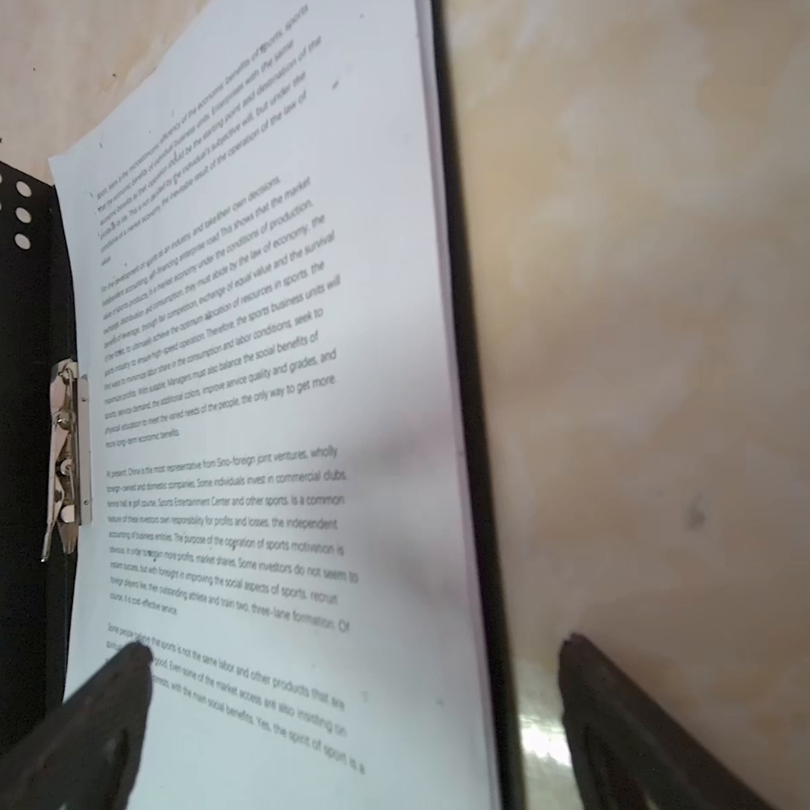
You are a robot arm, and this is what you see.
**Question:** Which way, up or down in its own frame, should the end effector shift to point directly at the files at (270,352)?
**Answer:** up

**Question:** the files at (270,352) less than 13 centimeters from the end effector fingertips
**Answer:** yes

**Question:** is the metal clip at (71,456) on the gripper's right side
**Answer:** no

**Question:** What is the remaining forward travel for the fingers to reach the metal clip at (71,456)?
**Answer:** 13.0 centimeters

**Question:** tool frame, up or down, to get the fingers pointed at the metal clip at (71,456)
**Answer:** down

